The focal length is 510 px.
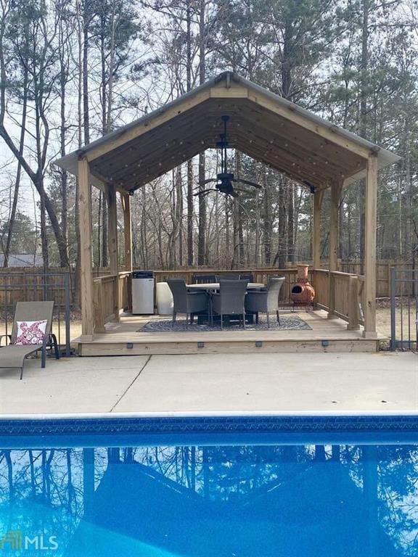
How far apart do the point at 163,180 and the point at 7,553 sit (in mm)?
15877

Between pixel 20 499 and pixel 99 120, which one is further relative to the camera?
pixel 99 120

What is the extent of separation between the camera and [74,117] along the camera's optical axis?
1655 cm

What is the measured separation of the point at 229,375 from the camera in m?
6.03

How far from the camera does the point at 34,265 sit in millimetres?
17906

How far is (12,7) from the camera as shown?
14.0 m

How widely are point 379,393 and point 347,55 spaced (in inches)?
529

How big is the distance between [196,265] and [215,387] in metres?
11.5

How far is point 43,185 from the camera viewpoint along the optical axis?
51.7 ft

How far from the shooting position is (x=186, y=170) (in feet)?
58.3

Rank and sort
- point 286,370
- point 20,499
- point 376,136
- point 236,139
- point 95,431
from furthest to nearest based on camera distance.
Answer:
point 376,136 > point 236,139 > point 286,370 > point 95,431 > point 20,499

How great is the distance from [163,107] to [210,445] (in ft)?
14.4

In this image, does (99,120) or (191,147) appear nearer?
(191,147)

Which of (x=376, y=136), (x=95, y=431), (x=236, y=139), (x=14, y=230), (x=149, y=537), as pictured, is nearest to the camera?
(x=149, y=537)

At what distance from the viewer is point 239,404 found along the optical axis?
15.7ft

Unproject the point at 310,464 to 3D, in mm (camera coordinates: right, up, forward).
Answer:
(828, -1522, 4207)

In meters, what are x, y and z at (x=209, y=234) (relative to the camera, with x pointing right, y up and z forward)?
(0.01, 1.62, 19.03)

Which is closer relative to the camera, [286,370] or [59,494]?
[59,494]

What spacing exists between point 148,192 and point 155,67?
4.22 m

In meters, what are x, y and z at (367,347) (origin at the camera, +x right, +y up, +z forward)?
(2.23, -0.96, 7.24)

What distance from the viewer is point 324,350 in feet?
23.7

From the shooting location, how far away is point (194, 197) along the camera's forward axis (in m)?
18.4

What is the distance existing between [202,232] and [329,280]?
8133 millimetres
